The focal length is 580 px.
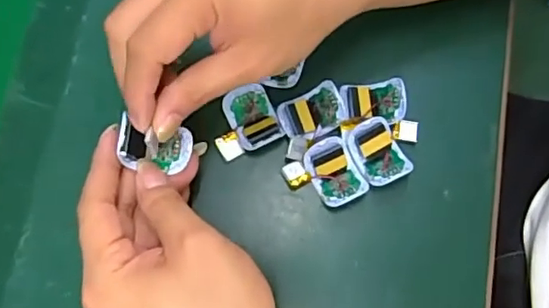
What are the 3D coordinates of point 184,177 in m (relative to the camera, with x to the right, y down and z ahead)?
(-0.052, 0.014, 0.333)

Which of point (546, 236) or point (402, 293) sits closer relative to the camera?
point (402, 293)

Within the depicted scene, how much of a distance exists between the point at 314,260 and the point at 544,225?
0.618 ft

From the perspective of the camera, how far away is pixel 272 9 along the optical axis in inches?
11.78

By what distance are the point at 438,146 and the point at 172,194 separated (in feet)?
0.680

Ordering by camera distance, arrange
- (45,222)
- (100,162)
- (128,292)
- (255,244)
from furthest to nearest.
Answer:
(255,244), (45,222), (100,162), (128,292)

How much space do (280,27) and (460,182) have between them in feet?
0.622

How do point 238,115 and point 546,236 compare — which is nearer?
point 238,115

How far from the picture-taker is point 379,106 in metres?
0.385

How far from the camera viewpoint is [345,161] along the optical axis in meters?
0.377

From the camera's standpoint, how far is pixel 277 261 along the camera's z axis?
405mm

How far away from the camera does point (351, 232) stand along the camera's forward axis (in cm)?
41.5

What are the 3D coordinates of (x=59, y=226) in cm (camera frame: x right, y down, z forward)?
(-13.8, 4.6, 37.2)

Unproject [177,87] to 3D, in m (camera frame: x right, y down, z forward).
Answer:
(-0.051, -0.035, 0.307)

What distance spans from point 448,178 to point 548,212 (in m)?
0.103

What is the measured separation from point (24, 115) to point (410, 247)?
0.915 feet

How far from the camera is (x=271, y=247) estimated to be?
1.341ft

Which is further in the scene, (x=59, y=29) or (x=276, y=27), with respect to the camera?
(x=59, y=29)

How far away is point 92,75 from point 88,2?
5.5 centimetres

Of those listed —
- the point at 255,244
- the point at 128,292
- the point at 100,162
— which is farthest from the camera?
the point at 255,244

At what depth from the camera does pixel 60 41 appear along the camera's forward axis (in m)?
0.404

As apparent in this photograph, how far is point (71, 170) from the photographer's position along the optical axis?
0.384 metres

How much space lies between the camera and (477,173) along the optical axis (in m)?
0.414
